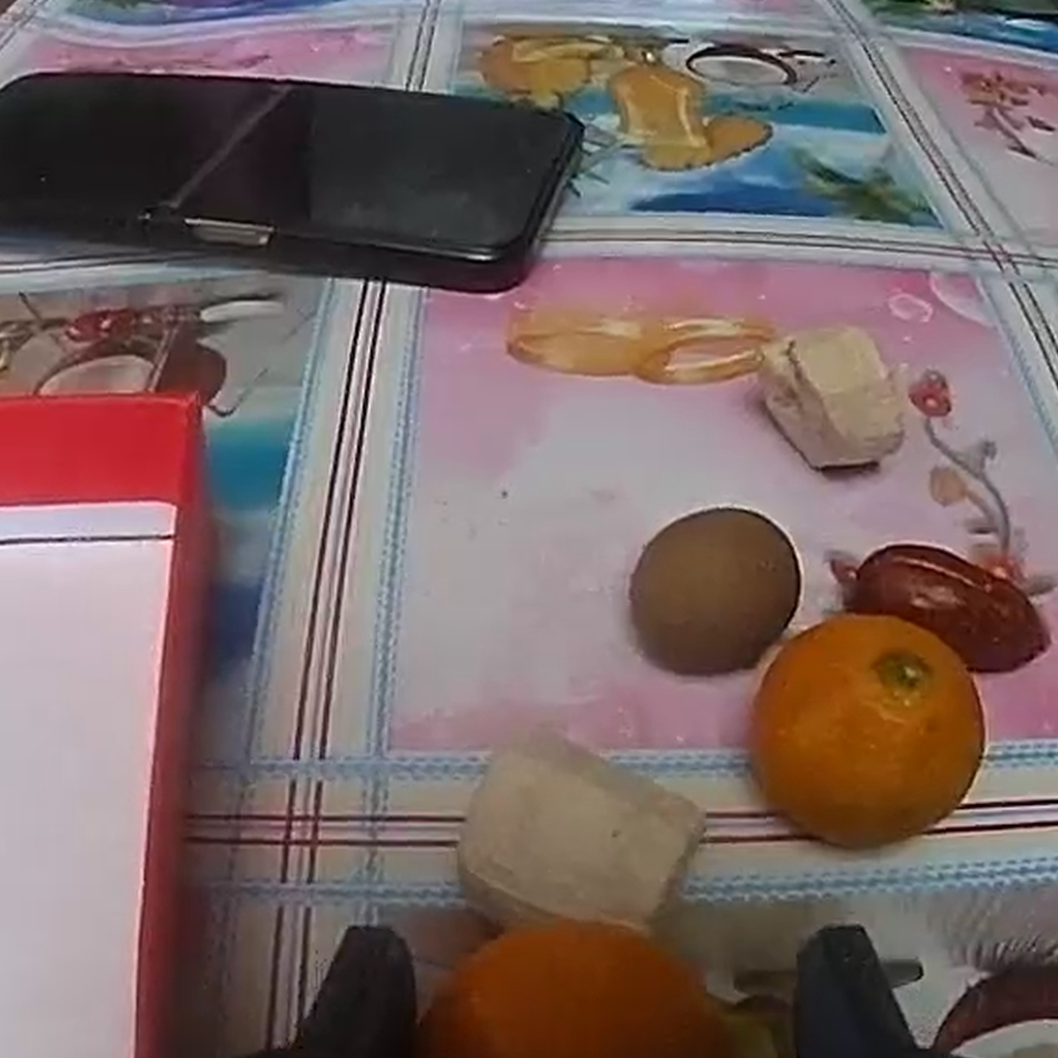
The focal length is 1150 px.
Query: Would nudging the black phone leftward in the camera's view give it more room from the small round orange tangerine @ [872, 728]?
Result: yes
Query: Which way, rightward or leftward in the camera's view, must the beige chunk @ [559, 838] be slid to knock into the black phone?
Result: leftward
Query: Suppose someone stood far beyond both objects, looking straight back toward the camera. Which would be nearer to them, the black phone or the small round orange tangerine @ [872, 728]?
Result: the black phone
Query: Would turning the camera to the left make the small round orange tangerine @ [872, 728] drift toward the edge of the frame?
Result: yes
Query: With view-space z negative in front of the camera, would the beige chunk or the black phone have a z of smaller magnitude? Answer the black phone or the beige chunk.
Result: the beige chunk
